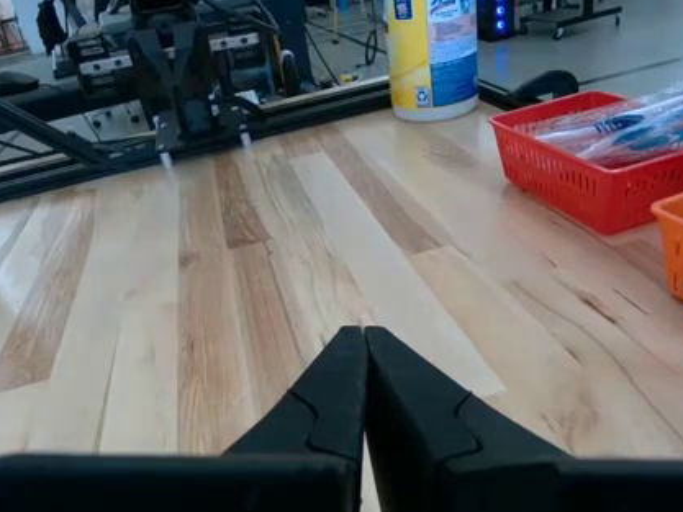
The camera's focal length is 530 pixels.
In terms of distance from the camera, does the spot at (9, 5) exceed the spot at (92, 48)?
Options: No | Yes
Yes
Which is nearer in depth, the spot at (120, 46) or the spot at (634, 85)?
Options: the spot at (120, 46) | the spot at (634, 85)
the spot at (120, 46)
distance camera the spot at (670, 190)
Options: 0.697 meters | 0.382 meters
0.382 meters
